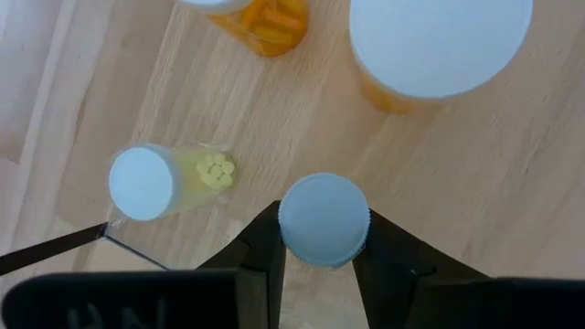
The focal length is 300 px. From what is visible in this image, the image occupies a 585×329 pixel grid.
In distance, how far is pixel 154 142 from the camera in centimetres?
17.2

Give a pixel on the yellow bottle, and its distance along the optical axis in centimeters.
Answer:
[169, 179], 10.1 centimeters

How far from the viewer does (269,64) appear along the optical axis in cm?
15.4

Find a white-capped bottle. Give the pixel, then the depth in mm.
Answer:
(324, 219), 85 mm

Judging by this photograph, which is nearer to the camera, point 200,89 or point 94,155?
point 200,89

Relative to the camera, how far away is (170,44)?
0.17 metres

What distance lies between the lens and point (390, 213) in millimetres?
147

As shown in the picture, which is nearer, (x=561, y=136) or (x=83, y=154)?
(x=561, y=136)

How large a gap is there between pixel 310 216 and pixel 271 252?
2.1cm

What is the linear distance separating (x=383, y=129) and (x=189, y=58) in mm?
111

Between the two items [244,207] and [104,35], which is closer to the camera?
[244,207]

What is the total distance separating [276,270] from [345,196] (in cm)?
3.2

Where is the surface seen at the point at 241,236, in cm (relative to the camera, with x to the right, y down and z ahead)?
(-1.4, 1.8, 7.7)

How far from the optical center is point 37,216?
24.9cm

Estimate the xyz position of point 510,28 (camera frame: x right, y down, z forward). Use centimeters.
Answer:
(5.4, -3.5, 7.3)

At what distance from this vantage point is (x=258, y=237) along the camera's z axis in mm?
77

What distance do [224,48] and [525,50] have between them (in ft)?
0.47

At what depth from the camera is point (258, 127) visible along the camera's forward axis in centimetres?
15.8

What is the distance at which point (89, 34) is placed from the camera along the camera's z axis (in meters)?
0.23
